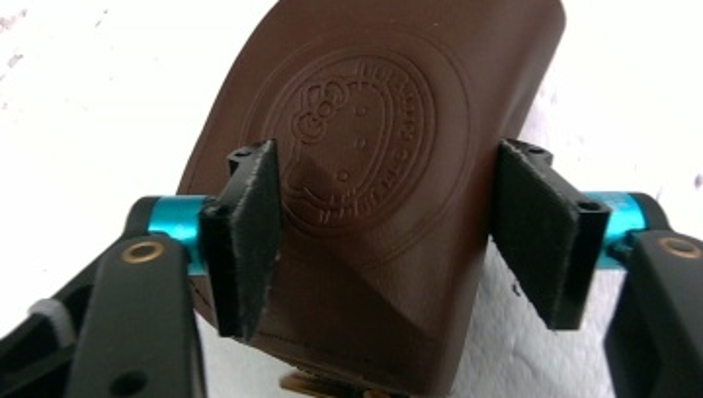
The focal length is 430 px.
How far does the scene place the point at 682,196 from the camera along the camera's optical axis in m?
0.11

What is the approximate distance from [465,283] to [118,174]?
0.431 feet

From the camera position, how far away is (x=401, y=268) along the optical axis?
0.295 ft

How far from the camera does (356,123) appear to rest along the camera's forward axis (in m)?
0.10

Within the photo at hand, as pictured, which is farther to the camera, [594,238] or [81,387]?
[594,238]

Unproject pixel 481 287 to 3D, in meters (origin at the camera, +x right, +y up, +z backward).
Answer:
(0.034, -0.023, -0.110)

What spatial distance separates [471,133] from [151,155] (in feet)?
0.39

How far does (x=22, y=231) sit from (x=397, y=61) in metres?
0.15

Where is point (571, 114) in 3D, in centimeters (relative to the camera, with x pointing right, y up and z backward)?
(6.3, 2.5, -12.2)

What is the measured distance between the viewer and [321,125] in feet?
0.35

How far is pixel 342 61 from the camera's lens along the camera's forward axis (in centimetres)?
11.3

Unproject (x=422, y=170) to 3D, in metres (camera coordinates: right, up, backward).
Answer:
(0.016, 0.006, -0.094)

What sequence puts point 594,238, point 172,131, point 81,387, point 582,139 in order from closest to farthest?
point 81,387
point 594,238
point 582,139
point 172,131

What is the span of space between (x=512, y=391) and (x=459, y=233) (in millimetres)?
42

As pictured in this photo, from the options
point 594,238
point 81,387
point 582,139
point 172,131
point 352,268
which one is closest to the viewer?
point 81,387

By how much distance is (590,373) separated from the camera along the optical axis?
3.85 inches

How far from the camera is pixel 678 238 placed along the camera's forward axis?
70mm

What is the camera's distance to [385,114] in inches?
3.99

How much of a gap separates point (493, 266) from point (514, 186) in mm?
31

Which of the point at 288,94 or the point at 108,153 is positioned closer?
the point at 288,94

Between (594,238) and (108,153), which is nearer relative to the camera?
(594,238)

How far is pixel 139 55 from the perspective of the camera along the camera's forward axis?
17.7 centimetres
